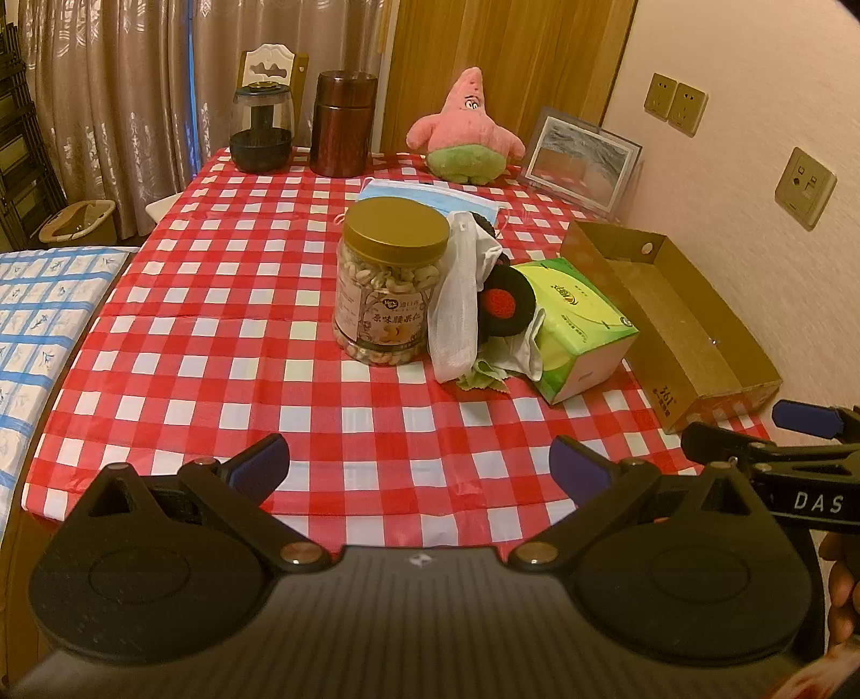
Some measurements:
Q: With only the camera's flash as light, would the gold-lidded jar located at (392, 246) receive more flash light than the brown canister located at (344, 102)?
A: yes
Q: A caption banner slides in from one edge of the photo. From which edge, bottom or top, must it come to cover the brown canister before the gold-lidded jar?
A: top
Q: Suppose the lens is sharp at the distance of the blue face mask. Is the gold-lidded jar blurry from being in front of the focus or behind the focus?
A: in front of the focus
